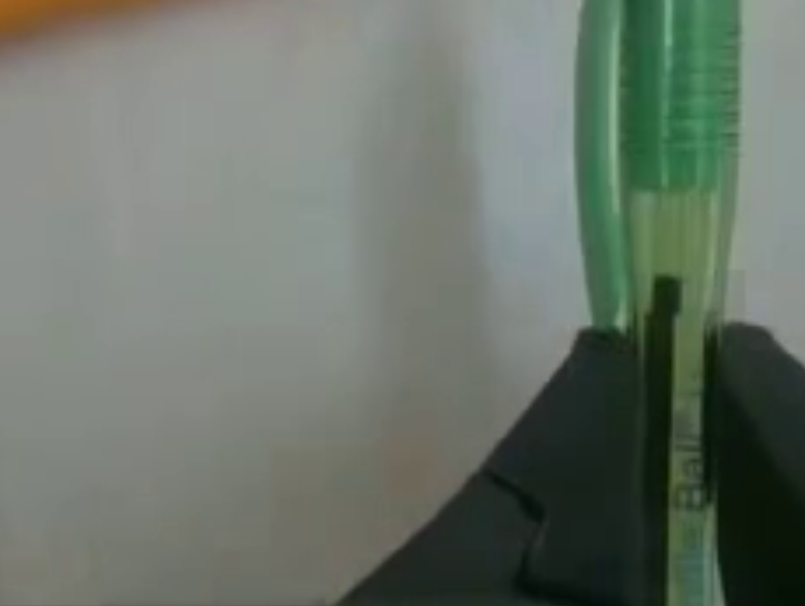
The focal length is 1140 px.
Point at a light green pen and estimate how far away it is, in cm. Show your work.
Location: (656, 82)
Edges: (584, 229), (731, 232)
Size in pixels = sqrt((731 - 584)^2 + (232 - 229)^2) = 147 px
True size ≈ 1.3 cm
Distance = focal length * true size / size in pixels = 1140 * 1.3 / 147 = 10.1 cm
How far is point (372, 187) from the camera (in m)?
0.134
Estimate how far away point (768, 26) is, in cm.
15.6
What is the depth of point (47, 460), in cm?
11.8
